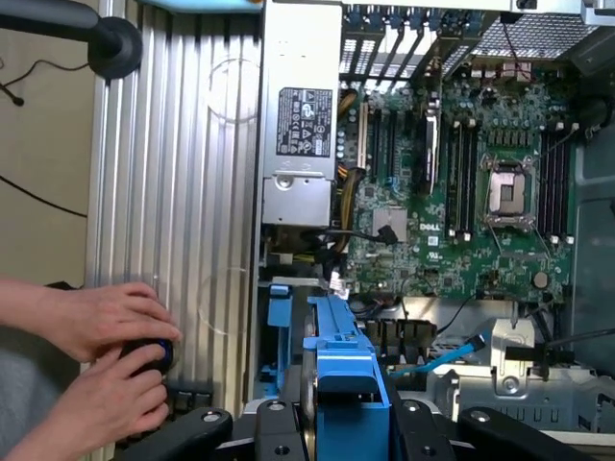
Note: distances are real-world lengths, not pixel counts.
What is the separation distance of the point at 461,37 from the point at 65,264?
142.2 cm

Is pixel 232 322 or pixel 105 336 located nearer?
pixel 105 336

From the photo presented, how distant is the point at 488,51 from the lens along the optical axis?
455mm

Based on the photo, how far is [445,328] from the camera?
1.544 ft

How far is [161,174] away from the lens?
0.53 m

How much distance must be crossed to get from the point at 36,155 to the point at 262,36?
4.534 ft

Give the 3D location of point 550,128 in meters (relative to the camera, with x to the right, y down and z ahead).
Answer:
(0.320, -0.141, 0.492)

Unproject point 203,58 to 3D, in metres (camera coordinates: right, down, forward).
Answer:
(-0.145, -0.248, 0.525)

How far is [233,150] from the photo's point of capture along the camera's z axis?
52.7 centimetres

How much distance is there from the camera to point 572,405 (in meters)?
0.42

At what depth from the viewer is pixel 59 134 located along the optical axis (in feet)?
4.47

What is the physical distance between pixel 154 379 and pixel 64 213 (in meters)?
1.15

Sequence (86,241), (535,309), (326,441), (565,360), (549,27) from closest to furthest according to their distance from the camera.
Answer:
(326,441) → (549,27) → (565,360) → (535,309) → (86,241)

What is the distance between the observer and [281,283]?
36.5 cm

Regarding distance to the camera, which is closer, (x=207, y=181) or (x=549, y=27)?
(x=549, y=27)

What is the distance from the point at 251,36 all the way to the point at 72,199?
113.1cm

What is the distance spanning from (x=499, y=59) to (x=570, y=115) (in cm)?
13.2

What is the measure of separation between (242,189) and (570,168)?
0.45 m

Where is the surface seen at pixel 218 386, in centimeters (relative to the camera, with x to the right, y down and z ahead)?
(-12.3, 21.2, 52.5)

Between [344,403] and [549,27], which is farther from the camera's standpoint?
[549,27]

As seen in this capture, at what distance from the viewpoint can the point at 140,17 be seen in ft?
1.72

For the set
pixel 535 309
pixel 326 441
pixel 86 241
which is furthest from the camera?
pixel 86 241

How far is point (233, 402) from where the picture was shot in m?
0.53
